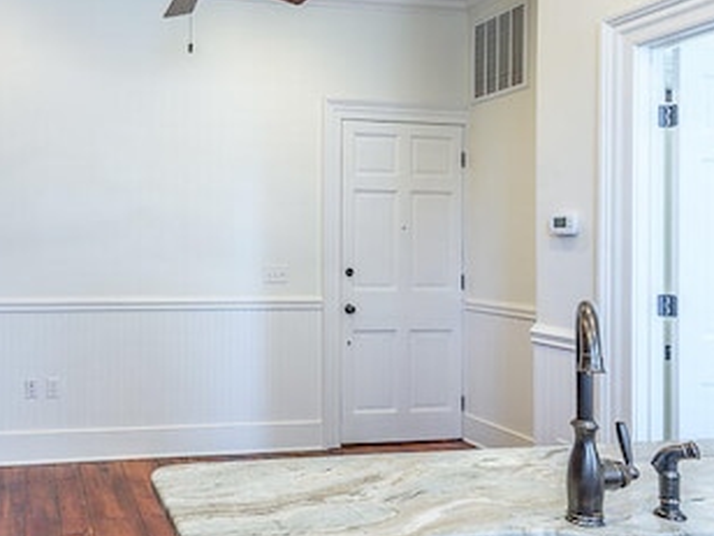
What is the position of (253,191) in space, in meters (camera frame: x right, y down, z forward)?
(-0.62, -0.45, 4.75)

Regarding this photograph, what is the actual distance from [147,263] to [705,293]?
9.33 ft

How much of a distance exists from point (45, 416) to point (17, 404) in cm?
16

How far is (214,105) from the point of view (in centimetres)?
463

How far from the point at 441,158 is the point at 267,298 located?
4.58ft

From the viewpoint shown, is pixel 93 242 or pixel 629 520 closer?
pixel 629 520

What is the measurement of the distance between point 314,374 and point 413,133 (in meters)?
1.60

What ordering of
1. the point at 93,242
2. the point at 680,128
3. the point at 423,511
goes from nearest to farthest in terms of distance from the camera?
the point at 423,511 < the point at 680,128 < the point at 93,242

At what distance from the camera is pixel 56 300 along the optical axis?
438 cm

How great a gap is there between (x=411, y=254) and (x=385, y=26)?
141cm

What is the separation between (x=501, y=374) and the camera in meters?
4.88

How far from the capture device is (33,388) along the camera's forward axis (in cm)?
435

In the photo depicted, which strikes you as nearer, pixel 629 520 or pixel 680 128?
pixel 629 520

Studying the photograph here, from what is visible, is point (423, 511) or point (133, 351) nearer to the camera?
point (423, 511)

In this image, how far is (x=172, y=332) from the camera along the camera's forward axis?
4.62 metres

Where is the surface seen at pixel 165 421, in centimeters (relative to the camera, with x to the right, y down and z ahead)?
(-110, 87, 463)

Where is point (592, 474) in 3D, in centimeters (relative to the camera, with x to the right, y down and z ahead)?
(34, 30, 129)

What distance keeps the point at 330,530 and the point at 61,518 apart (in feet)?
9.05

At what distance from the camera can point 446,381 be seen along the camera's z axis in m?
5.24

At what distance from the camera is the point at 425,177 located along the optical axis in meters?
5.12

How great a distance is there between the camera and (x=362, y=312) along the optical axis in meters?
5.04

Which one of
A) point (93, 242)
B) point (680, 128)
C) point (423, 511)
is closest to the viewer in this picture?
point (423, 511)

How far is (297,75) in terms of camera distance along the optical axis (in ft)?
15.8
